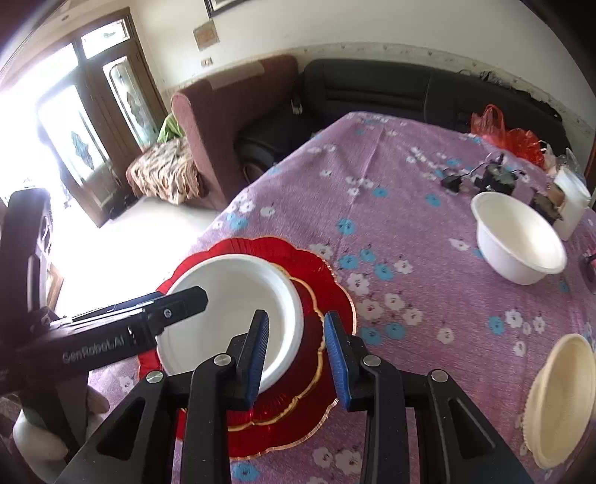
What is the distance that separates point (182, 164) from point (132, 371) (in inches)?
61.66

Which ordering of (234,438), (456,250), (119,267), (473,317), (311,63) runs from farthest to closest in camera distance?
1. (119,267)
2. (311,63)
3. (456,250)
4. (473,317)
5. (234,438)

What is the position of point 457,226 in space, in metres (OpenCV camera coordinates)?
(0.218, -0.040, 0.248)

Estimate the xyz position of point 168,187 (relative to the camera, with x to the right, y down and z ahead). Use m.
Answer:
(-1.003, -0.556, 1.568)

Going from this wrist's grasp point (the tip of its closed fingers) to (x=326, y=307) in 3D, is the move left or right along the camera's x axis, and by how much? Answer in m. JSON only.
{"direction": "right", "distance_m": 0.026}

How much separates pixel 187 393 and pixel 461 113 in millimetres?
1451

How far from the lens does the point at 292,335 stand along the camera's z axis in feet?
0.52

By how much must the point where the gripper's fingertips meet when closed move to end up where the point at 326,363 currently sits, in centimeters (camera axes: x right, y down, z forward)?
(2.4, 4.5, 3.1)

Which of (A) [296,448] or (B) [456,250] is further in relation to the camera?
(B) [456,250]

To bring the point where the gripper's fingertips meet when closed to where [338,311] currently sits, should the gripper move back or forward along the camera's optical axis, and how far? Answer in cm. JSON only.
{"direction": "forward", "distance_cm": 4.6}

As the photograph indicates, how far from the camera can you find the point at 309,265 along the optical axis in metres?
0.20

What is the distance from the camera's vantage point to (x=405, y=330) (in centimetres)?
19.0

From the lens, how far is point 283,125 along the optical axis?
46.14 inches

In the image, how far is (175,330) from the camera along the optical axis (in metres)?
0.18

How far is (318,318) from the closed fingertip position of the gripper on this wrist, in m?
0.06

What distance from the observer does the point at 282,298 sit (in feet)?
0.60

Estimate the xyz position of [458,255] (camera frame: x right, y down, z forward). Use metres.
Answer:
(0.196, -0.001, 0.222)

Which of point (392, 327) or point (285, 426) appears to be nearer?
point (285, 426)

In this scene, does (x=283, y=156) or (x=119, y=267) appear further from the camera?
(x=119, y=267)

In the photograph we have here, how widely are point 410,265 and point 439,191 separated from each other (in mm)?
159

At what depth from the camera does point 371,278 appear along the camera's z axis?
23.1 centimetres

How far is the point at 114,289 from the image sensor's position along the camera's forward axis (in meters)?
1.36

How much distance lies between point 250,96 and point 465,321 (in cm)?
145.2

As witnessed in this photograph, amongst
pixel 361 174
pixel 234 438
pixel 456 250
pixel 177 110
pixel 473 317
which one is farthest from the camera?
pixel 177 110

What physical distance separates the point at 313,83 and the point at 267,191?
4.385 ft

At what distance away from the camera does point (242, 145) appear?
1.18 metres

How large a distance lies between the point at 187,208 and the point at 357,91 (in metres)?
1.56
